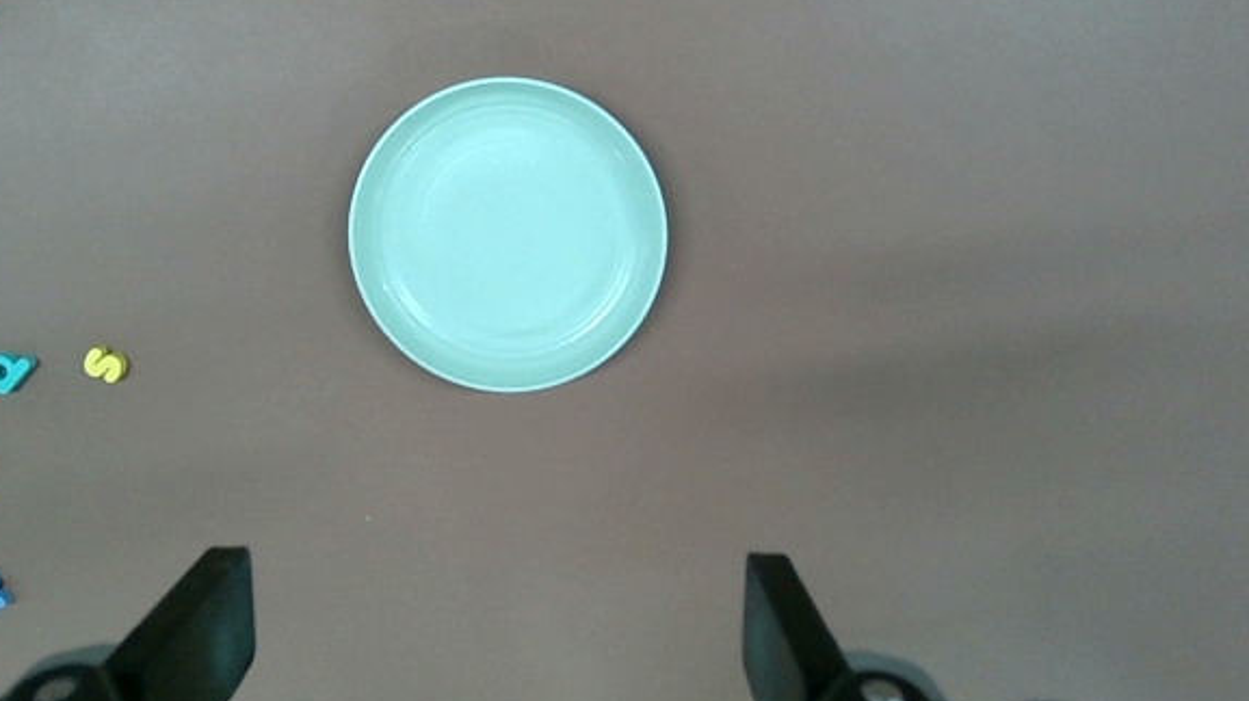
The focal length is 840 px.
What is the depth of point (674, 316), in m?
0.557
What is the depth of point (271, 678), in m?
0.608
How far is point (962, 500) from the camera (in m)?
0.581
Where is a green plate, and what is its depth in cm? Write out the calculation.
Position in the image: (507, 234)
Edge pixels: (349, 235), (669, 235)
Size in the image = 669 − 349 = 320 px
Real size ≈ 20.1 cm
Depth = focal length × real size ÷ size in the image = 840 × 20.1 ÷ 320 = 52.8 cm
